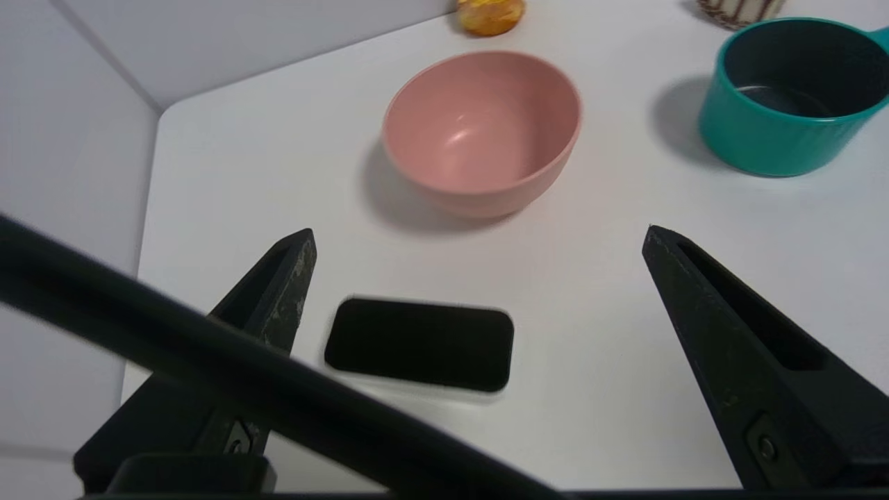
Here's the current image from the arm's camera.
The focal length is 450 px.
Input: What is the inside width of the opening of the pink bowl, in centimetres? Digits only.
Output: 14.0
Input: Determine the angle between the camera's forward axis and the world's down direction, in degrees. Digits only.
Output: 32
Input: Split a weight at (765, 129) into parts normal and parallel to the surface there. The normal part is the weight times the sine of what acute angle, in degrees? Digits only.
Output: 4
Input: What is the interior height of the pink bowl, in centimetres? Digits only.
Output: 6.1
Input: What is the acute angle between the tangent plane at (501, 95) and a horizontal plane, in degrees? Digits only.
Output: 67
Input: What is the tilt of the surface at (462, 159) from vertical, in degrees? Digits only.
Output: 80
